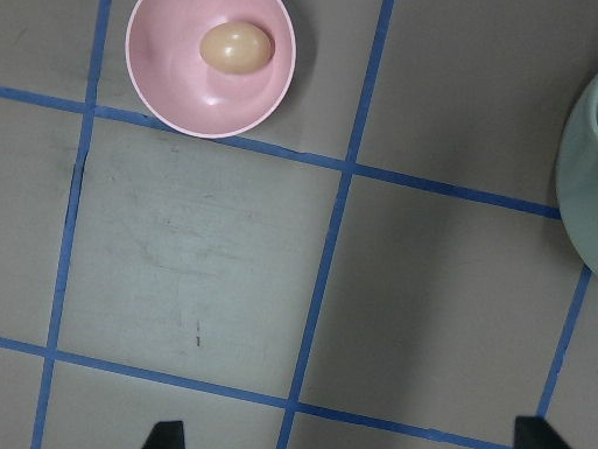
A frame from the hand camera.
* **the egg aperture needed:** 4.0 cm.
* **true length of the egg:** 6.0 cm.
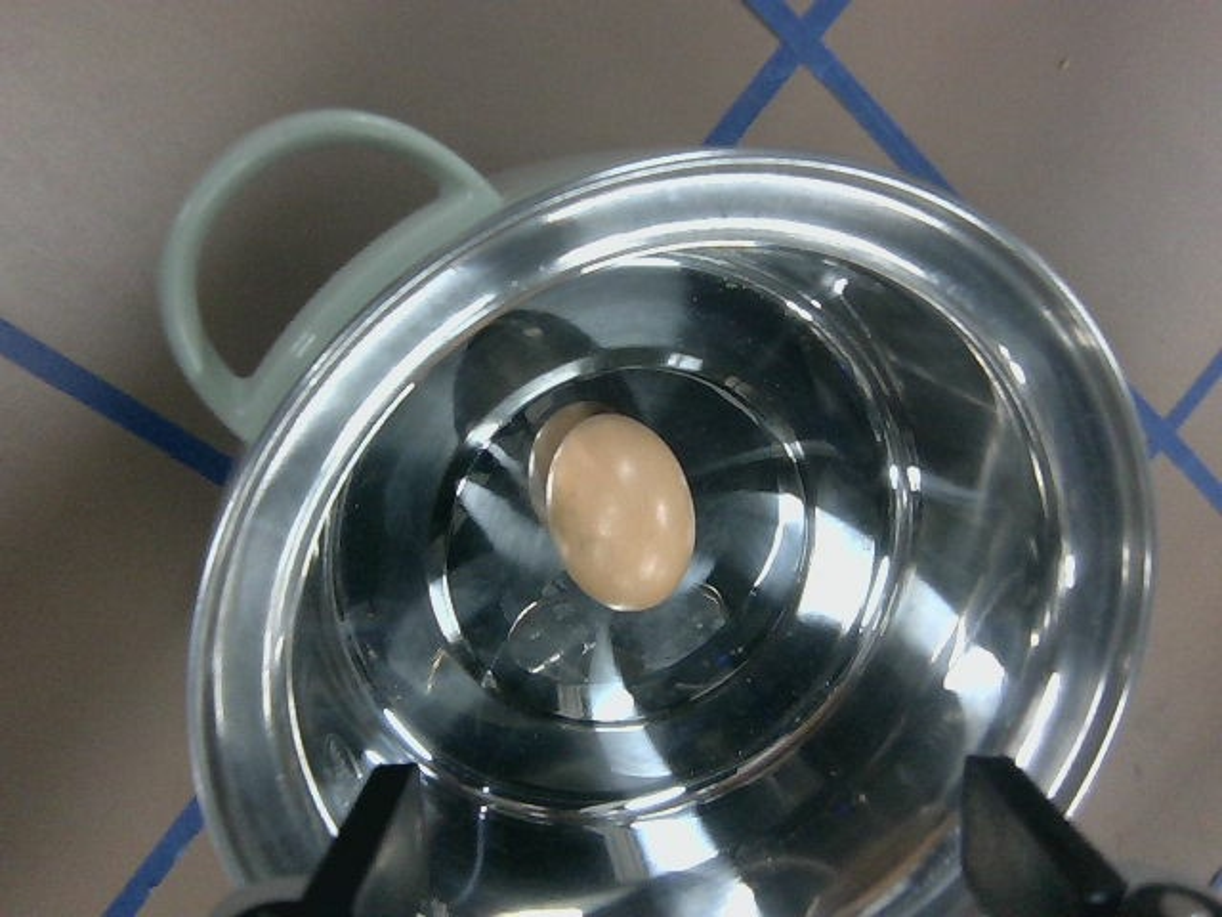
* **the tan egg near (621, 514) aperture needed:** 4.0 cm.
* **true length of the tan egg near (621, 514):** 5.6 cm.
